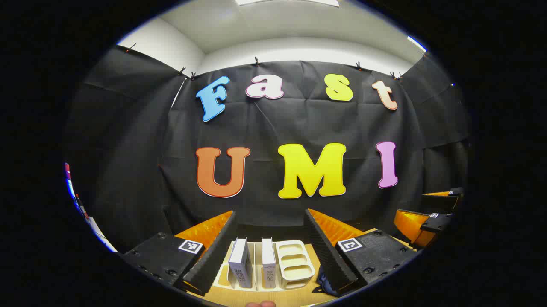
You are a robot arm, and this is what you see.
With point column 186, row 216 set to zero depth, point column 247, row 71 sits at twenty centimetres.
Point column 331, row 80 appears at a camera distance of seventy centimetres.
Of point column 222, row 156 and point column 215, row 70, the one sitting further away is point column 215, row 70.
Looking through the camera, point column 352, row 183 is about fifty-nine centimetres away.
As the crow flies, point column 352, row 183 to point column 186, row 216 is ninety-one centimetres.
